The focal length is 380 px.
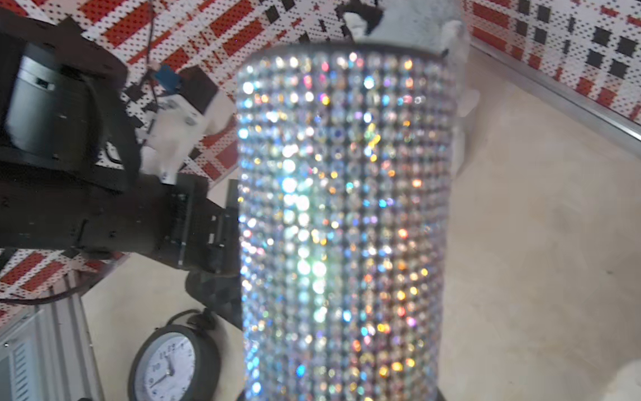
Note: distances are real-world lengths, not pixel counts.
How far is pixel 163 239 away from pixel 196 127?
0.090 metres

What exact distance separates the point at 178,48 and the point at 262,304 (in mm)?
564

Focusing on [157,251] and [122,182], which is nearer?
[122,182]

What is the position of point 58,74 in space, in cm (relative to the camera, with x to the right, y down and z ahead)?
(-13.6, -6.1, 20.1)

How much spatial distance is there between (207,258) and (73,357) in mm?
425

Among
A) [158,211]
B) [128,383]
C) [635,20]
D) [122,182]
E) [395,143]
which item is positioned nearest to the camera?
[395,143]

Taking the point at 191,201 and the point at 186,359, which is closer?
the point at 191,201

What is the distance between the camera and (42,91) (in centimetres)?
20.2

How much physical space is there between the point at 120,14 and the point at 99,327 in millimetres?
417

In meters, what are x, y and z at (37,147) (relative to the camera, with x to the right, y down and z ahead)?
(-0.153, -0.027, 0.210)

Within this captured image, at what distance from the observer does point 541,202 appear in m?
0.460

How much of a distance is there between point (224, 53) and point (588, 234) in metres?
0.545

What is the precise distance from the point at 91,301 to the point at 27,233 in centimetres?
44.4

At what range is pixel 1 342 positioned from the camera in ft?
2.045

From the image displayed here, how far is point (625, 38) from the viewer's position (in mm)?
416

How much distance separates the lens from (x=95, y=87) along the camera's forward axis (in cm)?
21.1

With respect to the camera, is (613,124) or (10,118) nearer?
(10,118)

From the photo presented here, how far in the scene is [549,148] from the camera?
492 millimetres

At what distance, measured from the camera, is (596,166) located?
1.513 ft

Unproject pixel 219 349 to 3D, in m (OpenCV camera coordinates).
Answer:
(-0.132, 0.183, 0.499)

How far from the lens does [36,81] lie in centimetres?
20.1

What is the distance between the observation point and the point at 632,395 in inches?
7.06

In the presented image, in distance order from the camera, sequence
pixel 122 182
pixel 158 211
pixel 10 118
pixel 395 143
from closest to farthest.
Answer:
pixel 395 143
pixel 10 118
pixel 122 182
pixel 158 211
